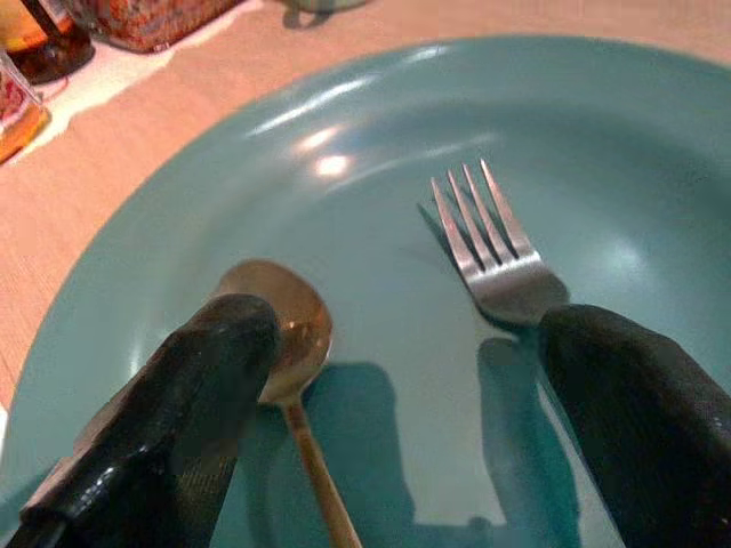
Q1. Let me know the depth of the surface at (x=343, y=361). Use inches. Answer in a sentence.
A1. From where the picture was taken, the surface at (x=343, y=361) is about 5.2 inches away.

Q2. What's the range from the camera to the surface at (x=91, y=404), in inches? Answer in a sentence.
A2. The surface at (x=91, y=404) appears at a camera distance of 4.8 inches.

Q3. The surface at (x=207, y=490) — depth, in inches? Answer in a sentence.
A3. The range from the camera to the surface at (x=207, y=490) is 2.8 inches.

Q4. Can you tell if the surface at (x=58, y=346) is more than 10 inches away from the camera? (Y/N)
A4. N

